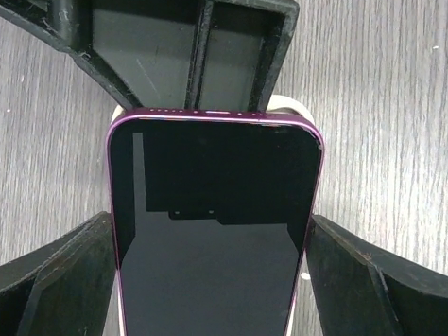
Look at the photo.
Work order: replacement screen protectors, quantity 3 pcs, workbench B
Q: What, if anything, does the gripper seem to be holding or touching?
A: Its two fingers are at the sides of a phone and appear to be touching or nearly touching it.
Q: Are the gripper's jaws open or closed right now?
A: The jaws are open, with a wide gap between them.
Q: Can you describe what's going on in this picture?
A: A phone with a dark screen and a pinkish-purple frame sits between two black gripper fingers, with something pale showing around its edges. A black, ribbed plastic-looking object is at the top, and the surface behind is greyish with a wood-like grain.
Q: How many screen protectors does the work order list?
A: The work order lists 3 pcs.
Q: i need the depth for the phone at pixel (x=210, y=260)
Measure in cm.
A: 13.7 centimetres.
